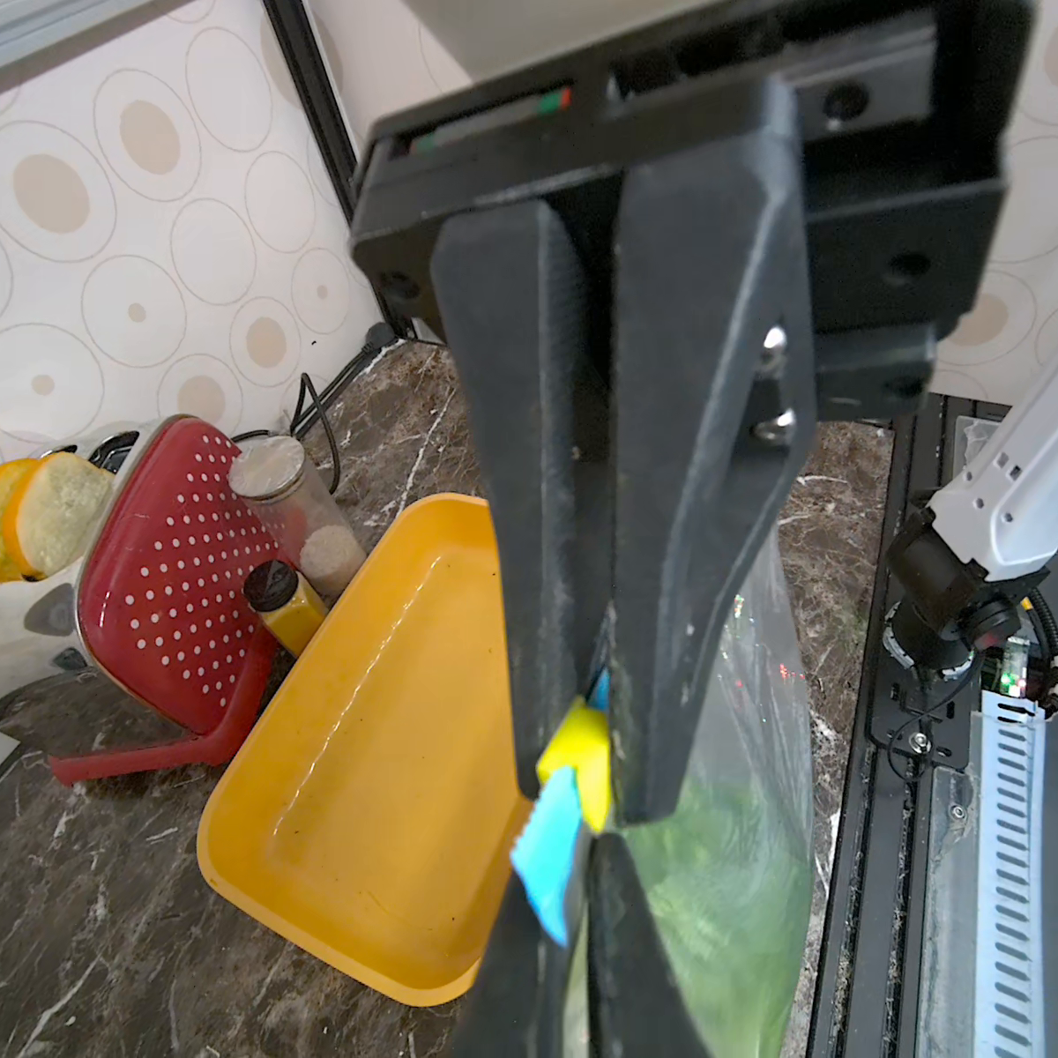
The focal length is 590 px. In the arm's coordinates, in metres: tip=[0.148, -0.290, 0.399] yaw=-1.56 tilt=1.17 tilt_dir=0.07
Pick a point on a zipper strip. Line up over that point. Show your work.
Zipper strip: at (547, 856)
Where the gripper would land: (648, 1007)
Offset right in the picture ≈ 0.001 m
Offset up in the picture ≈ -0.004 m
Picture right, in the arm's axes = (cos(yaw), sin(yaw)) = (cos(-1.56), sin(-1.56)) = (0.011, -1.000)
Picture up, in the arm's axes = (-sin(yaw), cos(yaw)) = (1.000, 0.011)
Move = offset right * picture right + offset up * picture up = 0.001 * (0.011, -1.000) + (-0.004) * (1.000, 0.011) = (-0.004, -0.001) m
Goal = tip + move = (0.148, -0.290) + (-0.004, -0.001) = (0.144, -0.291) m
Length of the move = sqrt((-0.004)^2 + (-0.001)^2) = 0.004 m
Lined up to begin with (within 0.02 m)? 0.004 < 0.02, so yes
